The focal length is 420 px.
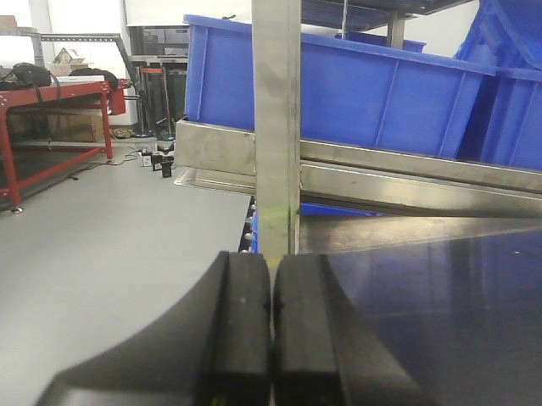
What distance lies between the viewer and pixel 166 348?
71mm

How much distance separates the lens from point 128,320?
156.9cm

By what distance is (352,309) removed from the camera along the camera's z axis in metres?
0.093

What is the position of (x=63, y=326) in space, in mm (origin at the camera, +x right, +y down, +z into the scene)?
(-747, 445, 1521)

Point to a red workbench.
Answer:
[74, 90]

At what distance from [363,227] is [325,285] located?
47.1 centimetres

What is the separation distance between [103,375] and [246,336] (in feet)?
0.098

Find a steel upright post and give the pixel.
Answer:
(276,126)

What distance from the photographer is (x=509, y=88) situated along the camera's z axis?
0.647 m

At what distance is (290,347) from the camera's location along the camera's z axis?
0.078 metres

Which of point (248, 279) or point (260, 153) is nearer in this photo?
point (248, 279)

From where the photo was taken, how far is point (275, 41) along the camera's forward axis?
537 millimetres

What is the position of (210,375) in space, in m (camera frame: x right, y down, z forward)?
(-0.010, 0.029, 0.071)

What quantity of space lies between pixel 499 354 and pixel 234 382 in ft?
0.987

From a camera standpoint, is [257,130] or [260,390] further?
[257,130]

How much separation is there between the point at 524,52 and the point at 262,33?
1.475 ft

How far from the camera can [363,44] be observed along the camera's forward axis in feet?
2.062

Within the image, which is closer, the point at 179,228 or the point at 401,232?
the point at 401,232

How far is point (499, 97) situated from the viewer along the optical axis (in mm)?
663
